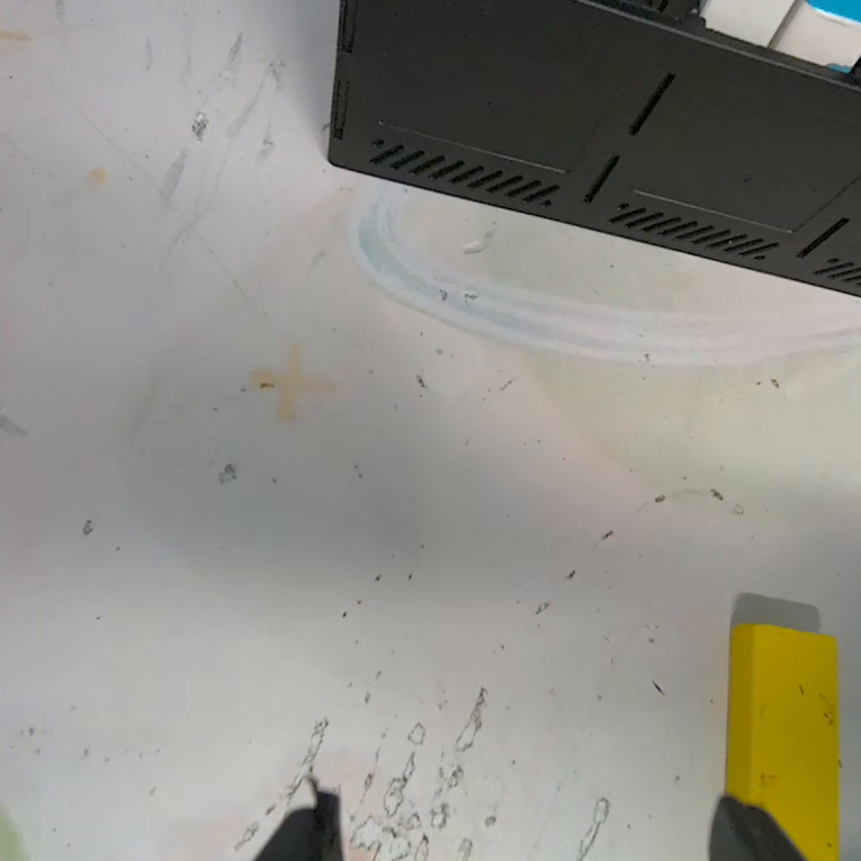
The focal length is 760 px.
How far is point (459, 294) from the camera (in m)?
0.248
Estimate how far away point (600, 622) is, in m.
0.232
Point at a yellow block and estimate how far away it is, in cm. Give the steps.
Location: (782, 680)
Edge pixels: (728, 758), (839, 758)
Size in the image = 839 − 728 = 111 px
Actual size ≈ 3.3 cm
Depth = focal length × actual size / size in the image = 760 × 3.3 / 111 = 22.6 cm
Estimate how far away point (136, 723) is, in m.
0.192
